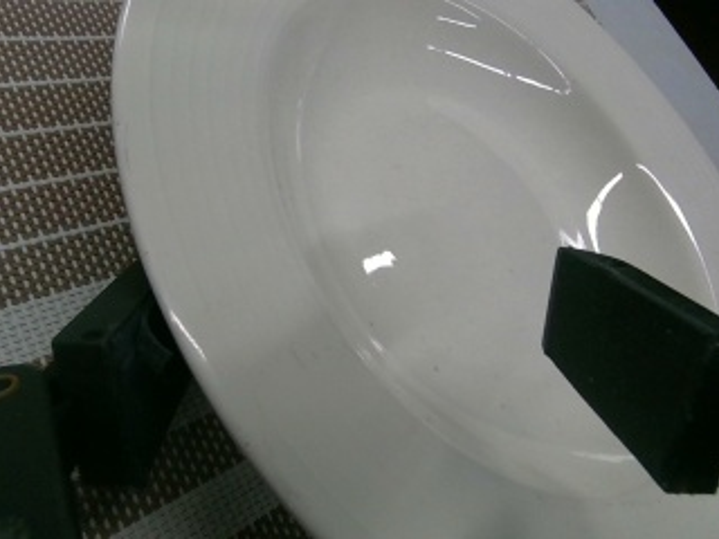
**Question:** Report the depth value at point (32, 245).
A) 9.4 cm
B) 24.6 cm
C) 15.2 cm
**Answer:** A

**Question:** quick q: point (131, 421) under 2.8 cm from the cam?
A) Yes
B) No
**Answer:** B

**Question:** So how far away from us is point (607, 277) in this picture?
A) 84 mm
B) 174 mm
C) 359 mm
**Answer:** A

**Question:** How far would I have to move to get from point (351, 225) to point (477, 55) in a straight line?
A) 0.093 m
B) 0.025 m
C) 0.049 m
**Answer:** A

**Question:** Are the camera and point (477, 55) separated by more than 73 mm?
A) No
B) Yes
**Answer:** B

